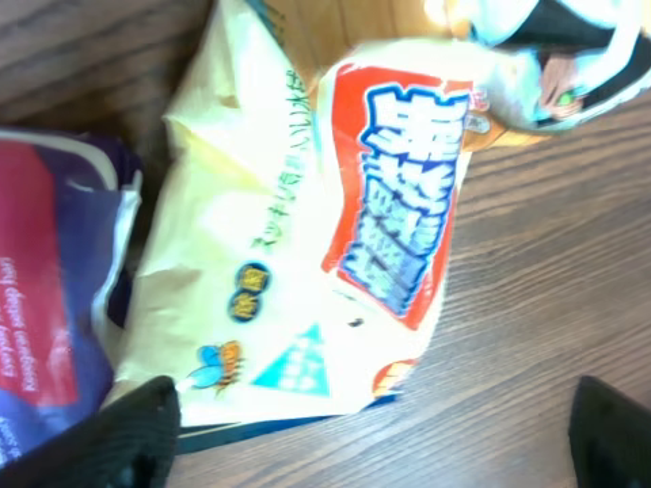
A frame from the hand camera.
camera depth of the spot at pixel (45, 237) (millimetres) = 113
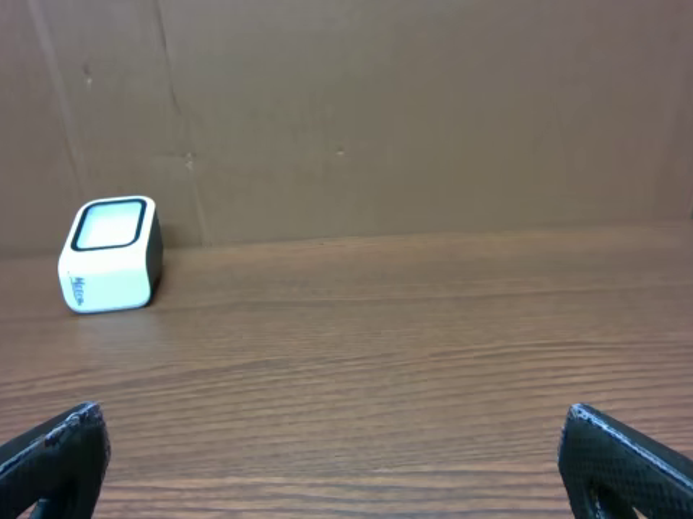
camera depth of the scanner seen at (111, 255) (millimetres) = 475
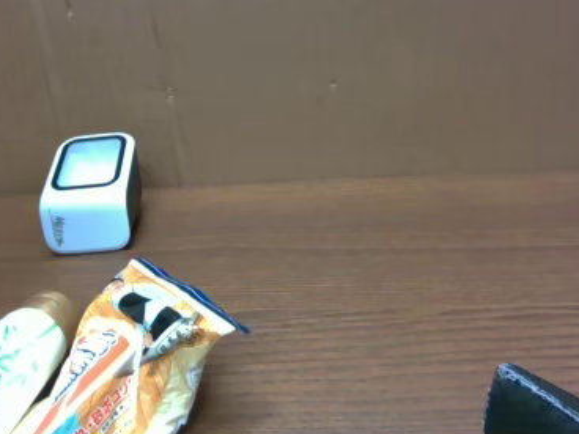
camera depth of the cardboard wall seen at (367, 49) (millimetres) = 567
